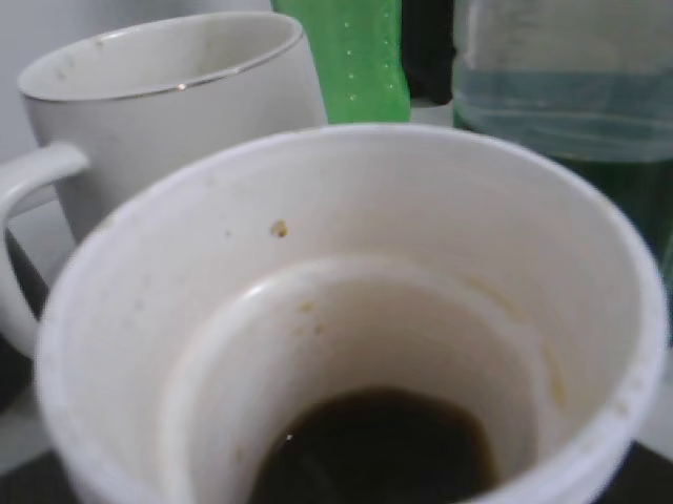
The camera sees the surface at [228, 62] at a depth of 18.5 centimeters.
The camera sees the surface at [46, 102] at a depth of 12.6 centimeters.
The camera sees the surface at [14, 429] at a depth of 15.0 centimeters.
